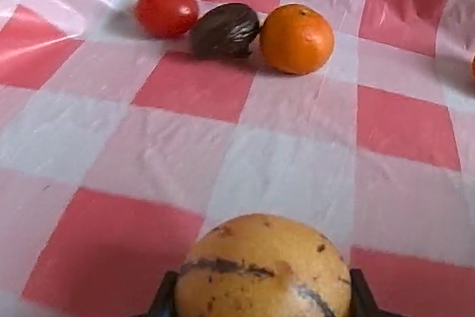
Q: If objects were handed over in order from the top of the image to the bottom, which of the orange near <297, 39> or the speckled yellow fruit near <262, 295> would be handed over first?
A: The orange.
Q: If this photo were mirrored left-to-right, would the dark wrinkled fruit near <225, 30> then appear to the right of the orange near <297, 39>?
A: Yes.
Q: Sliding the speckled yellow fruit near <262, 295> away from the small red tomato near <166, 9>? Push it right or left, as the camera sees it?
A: Right.
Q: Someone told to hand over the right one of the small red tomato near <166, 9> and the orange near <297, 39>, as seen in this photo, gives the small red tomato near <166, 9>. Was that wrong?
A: Yes.
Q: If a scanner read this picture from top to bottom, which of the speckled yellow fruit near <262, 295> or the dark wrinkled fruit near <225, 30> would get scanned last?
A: The speckled yellow fruit.
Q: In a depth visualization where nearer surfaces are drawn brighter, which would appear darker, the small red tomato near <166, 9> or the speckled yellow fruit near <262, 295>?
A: The small red tomato.
